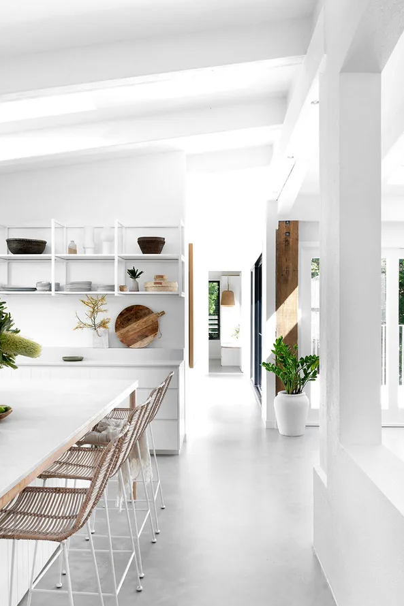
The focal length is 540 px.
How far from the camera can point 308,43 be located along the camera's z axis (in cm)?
315

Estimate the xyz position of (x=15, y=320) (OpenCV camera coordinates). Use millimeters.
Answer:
(-1909, 178, 5555)

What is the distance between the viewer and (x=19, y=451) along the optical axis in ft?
6.65

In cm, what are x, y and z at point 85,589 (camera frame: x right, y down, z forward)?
(-56, 138, 259)

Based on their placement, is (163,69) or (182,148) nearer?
(163,69)

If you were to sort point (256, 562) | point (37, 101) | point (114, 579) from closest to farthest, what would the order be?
point (114, 579) < point (256, 562) < point (37, 101)

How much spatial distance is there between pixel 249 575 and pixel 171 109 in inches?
136

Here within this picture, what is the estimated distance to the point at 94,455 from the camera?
114 inches

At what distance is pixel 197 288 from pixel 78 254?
5080 mm

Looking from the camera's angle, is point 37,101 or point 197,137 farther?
point 197,137

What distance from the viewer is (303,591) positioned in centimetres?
257

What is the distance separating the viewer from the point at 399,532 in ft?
5.32

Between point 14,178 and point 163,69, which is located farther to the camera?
point 14,178

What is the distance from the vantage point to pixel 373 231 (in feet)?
7.77

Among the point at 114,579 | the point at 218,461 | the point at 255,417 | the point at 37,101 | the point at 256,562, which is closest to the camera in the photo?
the point at 114,579

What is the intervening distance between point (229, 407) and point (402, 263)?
2964 millimetres

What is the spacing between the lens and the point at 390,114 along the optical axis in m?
3.92

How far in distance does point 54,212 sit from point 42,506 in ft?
12.9

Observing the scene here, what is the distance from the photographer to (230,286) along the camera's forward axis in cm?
1291

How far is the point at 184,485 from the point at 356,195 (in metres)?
2.69

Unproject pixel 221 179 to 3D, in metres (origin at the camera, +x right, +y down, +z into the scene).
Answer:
(0.22, -1.42, 6.21)

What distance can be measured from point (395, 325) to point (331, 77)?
13.4ft

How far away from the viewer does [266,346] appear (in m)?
6.41
